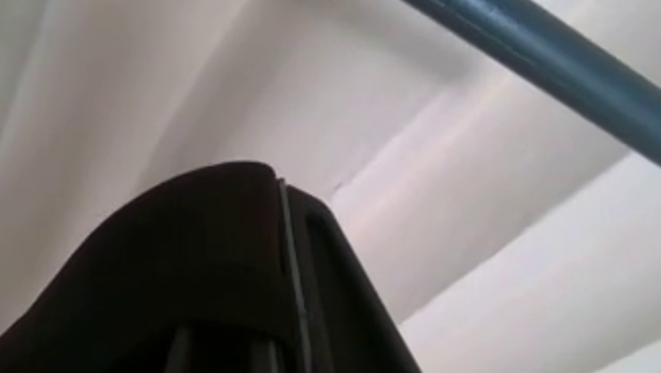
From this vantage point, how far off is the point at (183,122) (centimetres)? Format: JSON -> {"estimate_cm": 56.7}
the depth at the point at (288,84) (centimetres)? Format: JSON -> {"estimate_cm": 50.9}
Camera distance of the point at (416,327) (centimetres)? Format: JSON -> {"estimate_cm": 66.7}
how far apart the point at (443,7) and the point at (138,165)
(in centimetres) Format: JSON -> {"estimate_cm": 44.8}
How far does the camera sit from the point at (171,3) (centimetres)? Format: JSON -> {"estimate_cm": 47.8}
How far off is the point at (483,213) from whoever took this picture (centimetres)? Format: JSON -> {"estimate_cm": 56.4}
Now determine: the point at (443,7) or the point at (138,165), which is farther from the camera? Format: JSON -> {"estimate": "point at (138,165)"}
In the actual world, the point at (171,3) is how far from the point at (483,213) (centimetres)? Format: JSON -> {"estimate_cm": 29.6}
